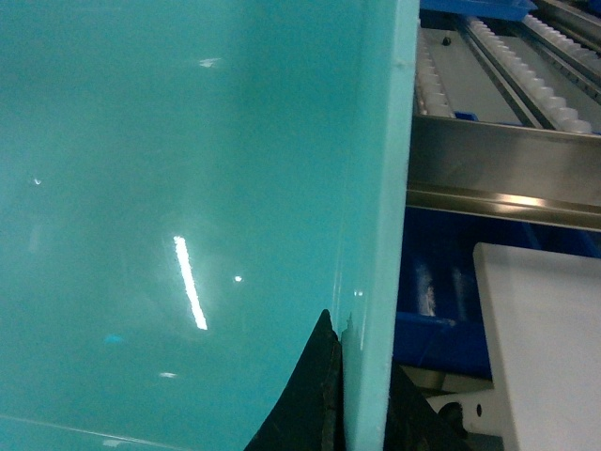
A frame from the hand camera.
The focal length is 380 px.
What distance is point (577, 400) from the camera at?
Answer: 344 mm
Which is the more faraway one, point (128, 244) or point (580, 377)?
Answer: point (580, 377)
How much extra depth does point (263, 314) have over point (315, 393)?
Answer: 86 mm
How much further from the lens than point (277, 132) is point (494, 338)?
Answer: 225 mm
I need the actual distance from point (580, 377) to point (128, 244), not the on-screen one.
Answer: 416 mm
